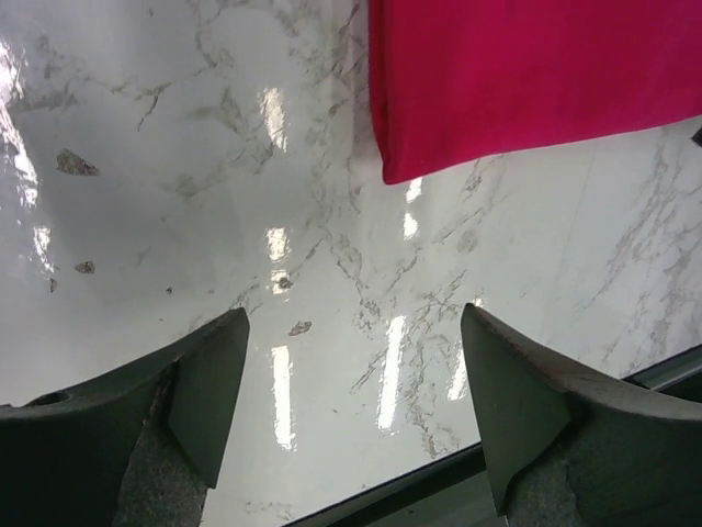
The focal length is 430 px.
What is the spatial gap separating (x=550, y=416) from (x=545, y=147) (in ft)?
0.547

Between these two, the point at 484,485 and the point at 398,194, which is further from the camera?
the point at 484,485

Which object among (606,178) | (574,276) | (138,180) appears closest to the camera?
(138,180)

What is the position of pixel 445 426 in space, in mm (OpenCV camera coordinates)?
(59, 106, 282)

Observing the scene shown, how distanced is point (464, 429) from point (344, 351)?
0.450 ft

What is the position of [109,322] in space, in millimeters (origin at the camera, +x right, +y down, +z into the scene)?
(-87, 20, 150)

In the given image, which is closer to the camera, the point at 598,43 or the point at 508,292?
the point at 598,43

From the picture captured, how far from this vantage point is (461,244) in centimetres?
21.3

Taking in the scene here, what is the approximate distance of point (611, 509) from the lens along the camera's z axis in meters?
0.066

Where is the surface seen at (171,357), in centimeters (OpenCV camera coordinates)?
(-4.3, 2.1, 9.9)

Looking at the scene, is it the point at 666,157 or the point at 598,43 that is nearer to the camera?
the point at 598,43

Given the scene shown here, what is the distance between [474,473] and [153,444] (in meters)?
0.312

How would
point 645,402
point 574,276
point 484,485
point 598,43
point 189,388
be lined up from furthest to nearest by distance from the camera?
point 484,485
point 574,276
point 598,43
point 189,388
point 645,402

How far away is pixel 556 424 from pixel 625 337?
0.329 m

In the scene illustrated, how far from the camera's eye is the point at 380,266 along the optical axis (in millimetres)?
196

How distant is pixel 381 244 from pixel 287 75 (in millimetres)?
80

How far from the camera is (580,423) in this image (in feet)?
0.229

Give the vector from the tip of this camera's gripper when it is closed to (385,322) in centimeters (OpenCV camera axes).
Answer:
(1.6, 1.0, 6.4)

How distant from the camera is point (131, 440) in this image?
73 millimetres

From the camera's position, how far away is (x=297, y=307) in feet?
0.608

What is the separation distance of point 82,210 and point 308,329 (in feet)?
0.327

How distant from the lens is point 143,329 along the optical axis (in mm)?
157

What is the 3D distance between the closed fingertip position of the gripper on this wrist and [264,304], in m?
0.045

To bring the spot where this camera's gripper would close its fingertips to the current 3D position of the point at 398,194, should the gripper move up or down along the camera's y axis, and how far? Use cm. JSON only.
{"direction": "up", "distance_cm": 4.8}

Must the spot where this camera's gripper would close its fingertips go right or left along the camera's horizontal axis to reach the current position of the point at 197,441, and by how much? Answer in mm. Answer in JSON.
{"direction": "left", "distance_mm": 37}

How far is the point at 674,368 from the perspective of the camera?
433 mm

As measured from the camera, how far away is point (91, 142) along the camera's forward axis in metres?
0.125
